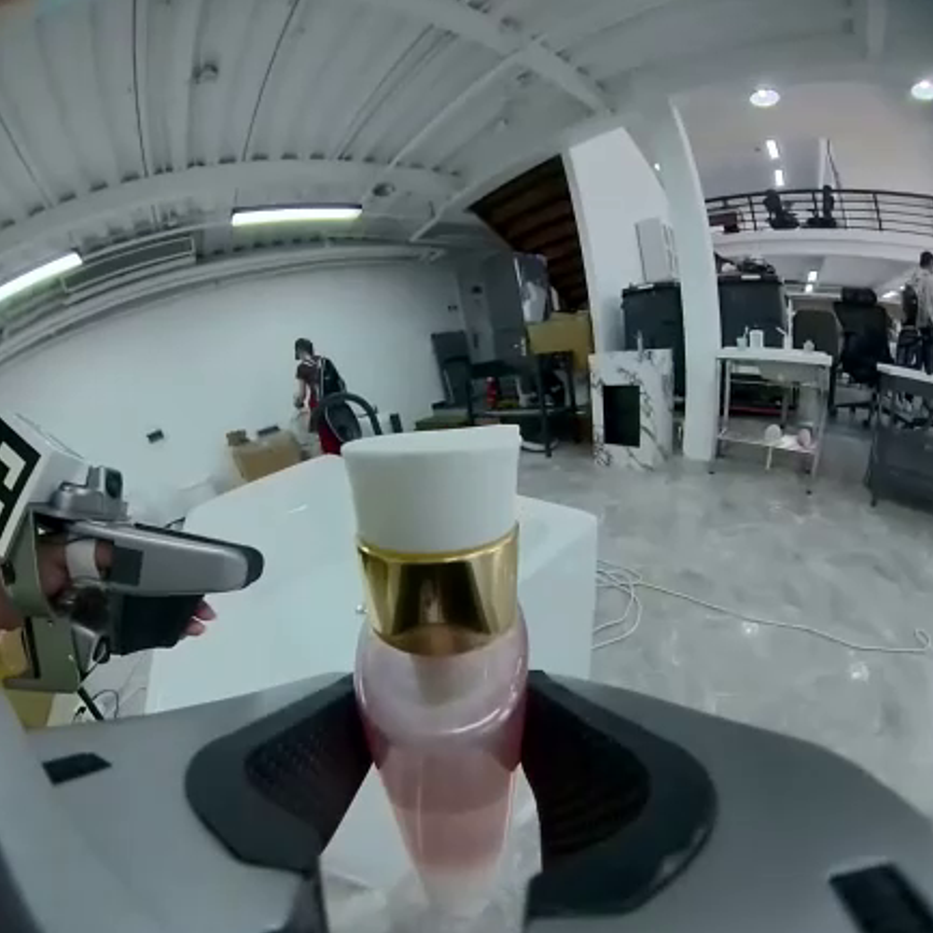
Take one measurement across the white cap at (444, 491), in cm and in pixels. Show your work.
Real size ≈ 3.2 cm
Edges: (351, 499), (517, 485)
Apparent size = √((517 - 351)² + (499 - 485)²) = 167 px
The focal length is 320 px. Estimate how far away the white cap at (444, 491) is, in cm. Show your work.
Distance from the camera = focal length · real size / apparent size = 320 · 3.2 / 167 = 6.1 cm
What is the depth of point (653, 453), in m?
1.948
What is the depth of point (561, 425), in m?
2.932
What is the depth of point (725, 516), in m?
1.362
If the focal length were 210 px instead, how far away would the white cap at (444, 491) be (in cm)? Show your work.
Distance from the camera = focal length · real size / apparent size = 210 · 3.2 / 167 = 4.0 cm
